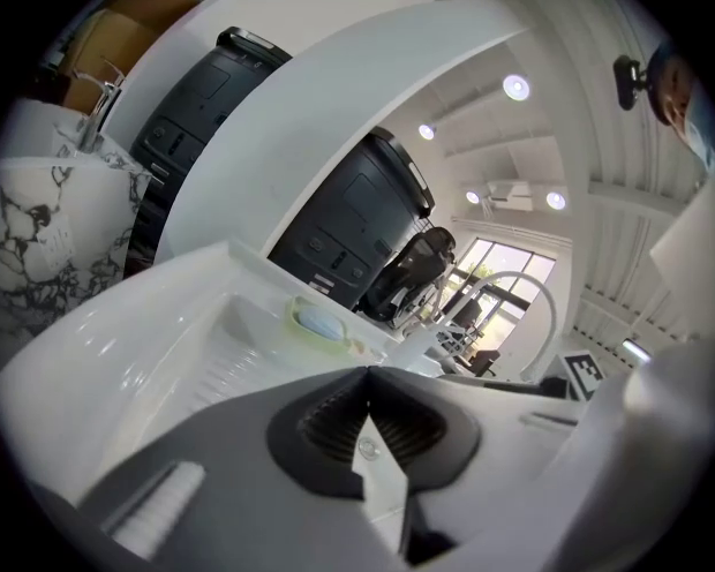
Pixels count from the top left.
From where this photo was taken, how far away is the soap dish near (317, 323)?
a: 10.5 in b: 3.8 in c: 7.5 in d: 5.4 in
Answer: a
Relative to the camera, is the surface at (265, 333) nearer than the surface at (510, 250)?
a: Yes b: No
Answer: a
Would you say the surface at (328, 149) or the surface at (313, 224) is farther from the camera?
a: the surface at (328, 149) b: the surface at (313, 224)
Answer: b
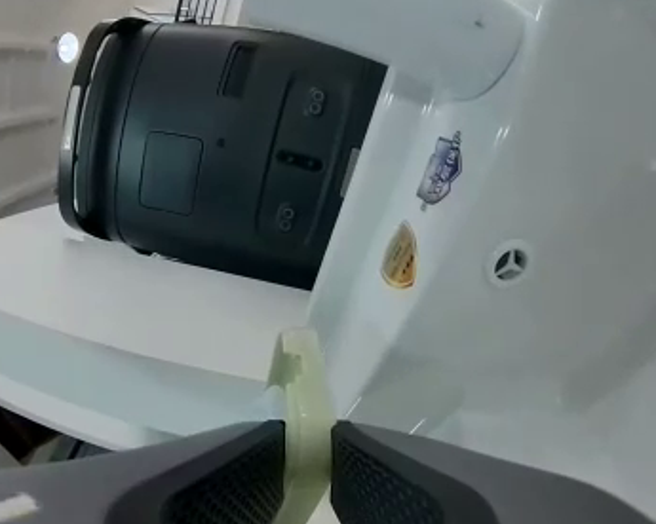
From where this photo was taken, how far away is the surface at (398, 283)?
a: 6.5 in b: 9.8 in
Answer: a
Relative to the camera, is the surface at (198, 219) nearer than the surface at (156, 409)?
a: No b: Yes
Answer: a
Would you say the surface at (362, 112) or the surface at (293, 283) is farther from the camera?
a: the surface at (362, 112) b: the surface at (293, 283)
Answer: b
